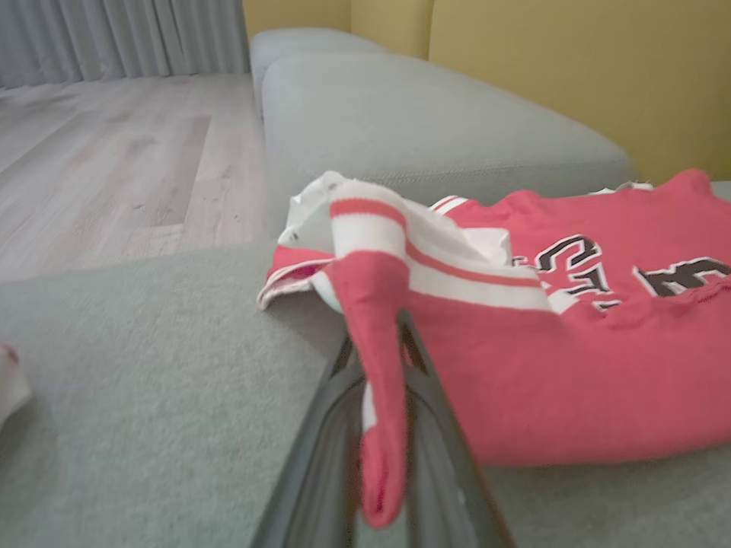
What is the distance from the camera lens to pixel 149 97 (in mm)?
2297

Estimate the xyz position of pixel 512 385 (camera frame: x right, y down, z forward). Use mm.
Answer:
(47, 36, 117)

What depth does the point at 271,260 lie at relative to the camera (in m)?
0.251

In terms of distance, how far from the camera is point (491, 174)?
1.659ft

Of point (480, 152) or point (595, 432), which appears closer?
point (595, 432)

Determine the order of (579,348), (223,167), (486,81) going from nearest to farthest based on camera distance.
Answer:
(579,348)
(486,81)
(223,167)

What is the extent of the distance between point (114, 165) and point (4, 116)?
1270 mm

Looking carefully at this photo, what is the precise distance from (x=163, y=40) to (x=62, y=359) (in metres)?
3.469

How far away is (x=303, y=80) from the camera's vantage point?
868 millimetres

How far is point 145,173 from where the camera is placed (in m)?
1.339

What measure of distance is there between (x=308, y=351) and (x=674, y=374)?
0.514 feet

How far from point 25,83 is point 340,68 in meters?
3.134

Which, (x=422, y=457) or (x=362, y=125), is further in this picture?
(x=362, y=125)

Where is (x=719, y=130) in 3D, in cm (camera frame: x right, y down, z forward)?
(51.5, -21.0, 51.2)

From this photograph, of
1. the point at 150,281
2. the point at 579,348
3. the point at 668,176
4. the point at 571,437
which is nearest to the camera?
the point at 571,437

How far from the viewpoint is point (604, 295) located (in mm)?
193

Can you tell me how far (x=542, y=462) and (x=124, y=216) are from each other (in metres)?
1.239

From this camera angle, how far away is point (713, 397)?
0.134m

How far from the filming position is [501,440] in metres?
0.108

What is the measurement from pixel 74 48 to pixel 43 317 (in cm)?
354.8

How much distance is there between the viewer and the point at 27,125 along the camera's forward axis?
6.136ft

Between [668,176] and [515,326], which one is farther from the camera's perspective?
[668,176]

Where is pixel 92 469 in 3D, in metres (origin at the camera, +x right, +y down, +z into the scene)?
(-0.098, 0.070, 0.130)
